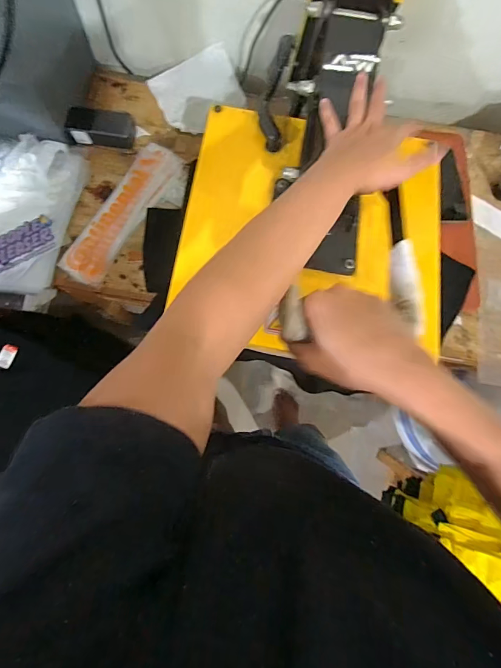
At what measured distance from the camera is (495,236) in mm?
784

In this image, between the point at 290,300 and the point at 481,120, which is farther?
the point at 481,120

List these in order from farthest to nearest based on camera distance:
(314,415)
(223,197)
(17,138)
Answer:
(314,415), (17,138), (223,197)

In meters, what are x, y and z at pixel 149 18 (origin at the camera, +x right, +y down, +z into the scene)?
(-0.200, -0.627, 0.635)

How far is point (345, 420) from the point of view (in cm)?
152.7

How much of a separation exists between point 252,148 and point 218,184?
0.086 m

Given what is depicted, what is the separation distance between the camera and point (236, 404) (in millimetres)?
1414

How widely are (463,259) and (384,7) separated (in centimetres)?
47.5

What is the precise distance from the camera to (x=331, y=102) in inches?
17.14

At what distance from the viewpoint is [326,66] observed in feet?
1.510

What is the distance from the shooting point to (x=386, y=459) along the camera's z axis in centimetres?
146.2

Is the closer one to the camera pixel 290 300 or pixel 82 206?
pixel 290 300

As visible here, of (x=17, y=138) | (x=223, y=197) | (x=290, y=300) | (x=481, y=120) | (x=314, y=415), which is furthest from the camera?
(x=314, y=415)

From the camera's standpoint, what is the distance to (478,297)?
77.3 centimetres

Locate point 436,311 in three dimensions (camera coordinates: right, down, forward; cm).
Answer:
(26.5, -4.2, 57.9)

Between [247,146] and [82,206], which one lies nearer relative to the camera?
[247,146]

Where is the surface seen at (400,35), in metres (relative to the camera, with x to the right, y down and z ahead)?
(0.279, -0.563, 0.647)

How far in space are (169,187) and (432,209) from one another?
481mm

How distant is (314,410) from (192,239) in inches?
44.84

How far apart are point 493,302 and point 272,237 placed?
65.4 cm

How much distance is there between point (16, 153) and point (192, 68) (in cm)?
40.9

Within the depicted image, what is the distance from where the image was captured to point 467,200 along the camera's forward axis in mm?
780

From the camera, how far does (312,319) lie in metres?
0.330
